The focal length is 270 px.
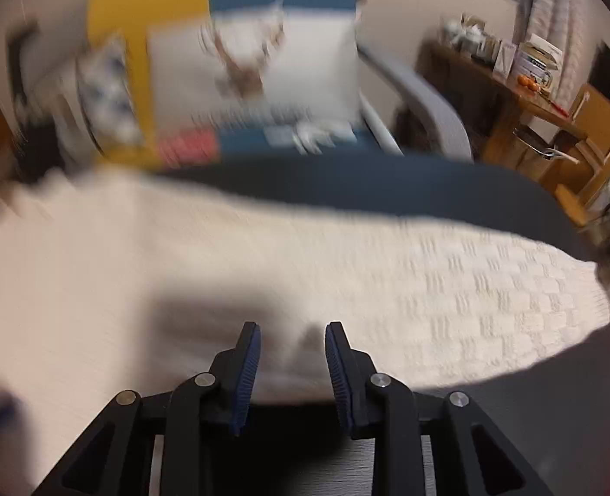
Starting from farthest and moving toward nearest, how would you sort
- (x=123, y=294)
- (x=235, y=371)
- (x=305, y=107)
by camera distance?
(x=305, y=107)
(x=123, y=294)
(x=235, y=371)

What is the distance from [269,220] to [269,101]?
0.42 m

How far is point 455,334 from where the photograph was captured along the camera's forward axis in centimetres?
16.7

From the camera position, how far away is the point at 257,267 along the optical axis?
0.629ft

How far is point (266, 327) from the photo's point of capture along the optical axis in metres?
0.16

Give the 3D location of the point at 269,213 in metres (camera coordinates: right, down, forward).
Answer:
(-0.030, -0.029, 0.223)

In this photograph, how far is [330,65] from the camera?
1.613 feet

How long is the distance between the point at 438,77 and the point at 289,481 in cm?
124.9

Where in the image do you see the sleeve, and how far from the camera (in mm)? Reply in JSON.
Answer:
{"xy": [385, 294], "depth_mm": 185}

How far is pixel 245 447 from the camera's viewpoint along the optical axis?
0.382 ft

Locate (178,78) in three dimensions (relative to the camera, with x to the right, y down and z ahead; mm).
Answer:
(-283, -392, 471)

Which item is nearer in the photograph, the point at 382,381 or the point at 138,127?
the point at 382,381

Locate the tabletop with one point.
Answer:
(385, 184)

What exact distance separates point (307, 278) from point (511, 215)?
0.803 ft

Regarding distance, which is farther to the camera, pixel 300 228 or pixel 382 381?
pixel 300 228

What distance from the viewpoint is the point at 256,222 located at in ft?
0.71

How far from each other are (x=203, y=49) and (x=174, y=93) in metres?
0.12

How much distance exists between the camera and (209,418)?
63 mm

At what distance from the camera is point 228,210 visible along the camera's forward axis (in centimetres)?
22.4
